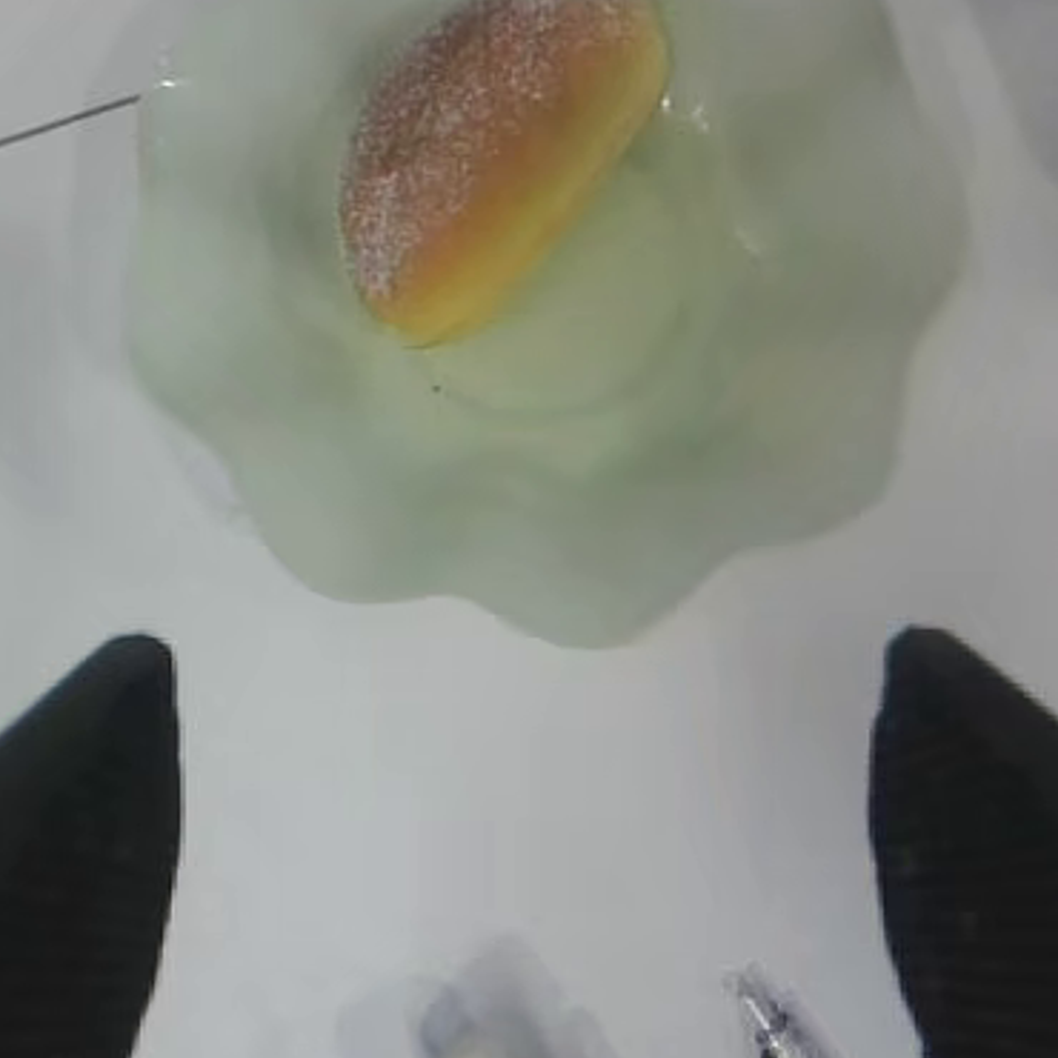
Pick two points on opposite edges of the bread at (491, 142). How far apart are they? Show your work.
Real size ≈ 6.3 cm
Opposite edges: (399, 64), (578, 215)
Size in pixels = √((578 − 399)² + (215 − 64)²) = 234 px
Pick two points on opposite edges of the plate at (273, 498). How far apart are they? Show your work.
Real size ≈ 21.4 cm
Opposite edges: (137, 146), (938, 311)
Size in pixels = √((938 − 137)² + (311 − 146)²) = 818 px
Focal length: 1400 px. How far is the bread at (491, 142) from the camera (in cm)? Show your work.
Depth = focal length × real size ÷ size in pixels = 1400 × 6.3 ÷ 234 = 37.7 cm
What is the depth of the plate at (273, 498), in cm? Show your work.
Depth = focal length × real size ÷ size in pixels = 1400 × 21.4 ÷ 818 = 36.6 cm
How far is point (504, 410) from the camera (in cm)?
40.9
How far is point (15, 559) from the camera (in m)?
0.41
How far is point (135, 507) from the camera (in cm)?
41.3
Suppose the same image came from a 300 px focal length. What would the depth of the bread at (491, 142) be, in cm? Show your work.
Depth = focal length × real size ÷ size in pixels = 300 × 6.3 ÷ 234 = 8.1 cm
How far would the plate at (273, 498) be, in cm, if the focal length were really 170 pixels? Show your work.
Depth = focal length × real size ÷ size in pixels = 170 × 21.4 ÷ 818 = 4.4 cm
